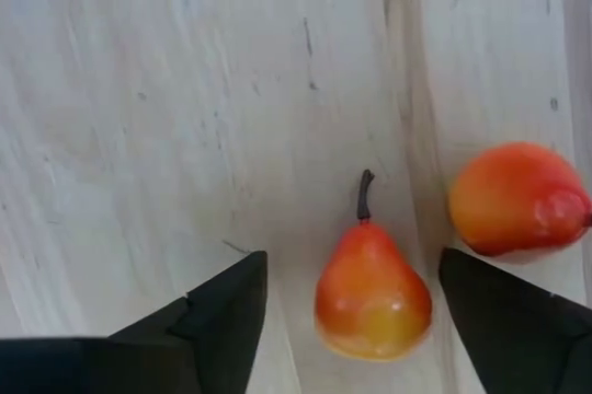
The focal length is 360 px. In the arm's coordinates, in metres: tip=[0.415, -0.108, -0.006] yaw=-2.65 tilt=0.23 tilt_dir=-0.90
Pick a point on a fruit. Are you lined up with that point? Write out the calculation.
Fruit: pixel (373, 294)
Spot straight below the gripper: (353, 262)
Error right in the picture ~ 0.003 m
Error up in the picture ~ -0.001 m
Picture right, in the arm's axes = (cos(yaw), sin(yaw)) = (cos(-2.65), sin(-2.65)) = (-0.882, -0.472)
Picture up, in the arm's axes = (-sin(yaw), cos(yaw)) = (0.472, -0.882)
Move = error right * picture right + error up * picture up = 0.003 * (-0.882, -0.472) + (-0.001) * (0.472, -0.882) = (-0.003, -0.001) m
Target = tip + move = (0.415, -0.108) + (-0.003, -0.001) = (0.412, -0.109) m
Length of the move = sqrt((-0.003)**2 + (-0.001)**2) = 0.003 m
Lined up (within 0.02 m)? 0.003 < 0.02, so yes
